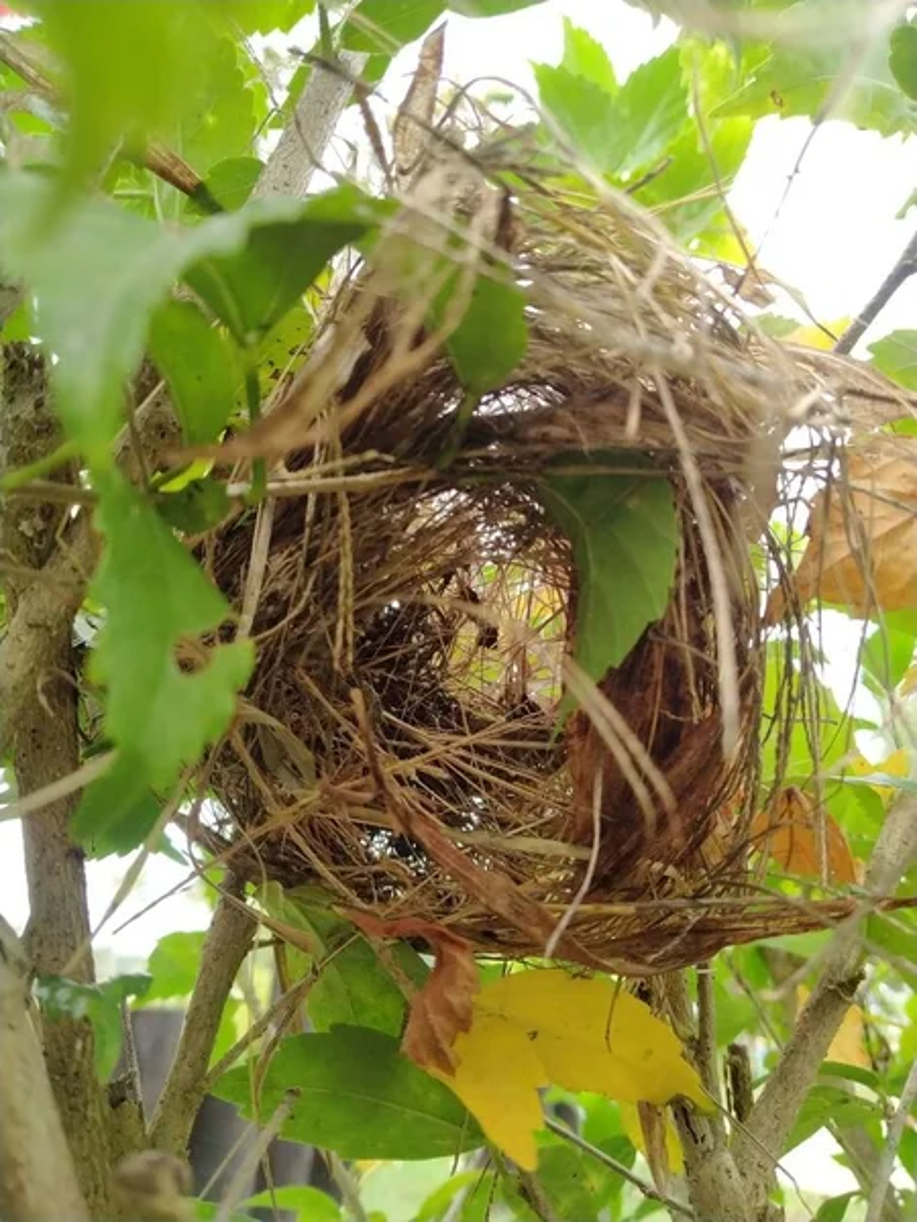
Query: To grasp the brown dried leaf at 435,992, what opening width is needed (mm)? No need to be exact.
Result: 11 mm
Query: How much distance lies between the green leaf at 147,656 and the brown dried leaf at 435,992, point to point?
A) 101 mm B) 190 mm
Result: A
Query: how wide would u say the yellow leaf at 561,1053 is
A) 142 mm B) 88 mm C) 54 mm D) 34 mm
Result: D
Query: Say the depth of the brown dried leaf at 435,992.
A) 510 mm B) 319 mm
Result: B
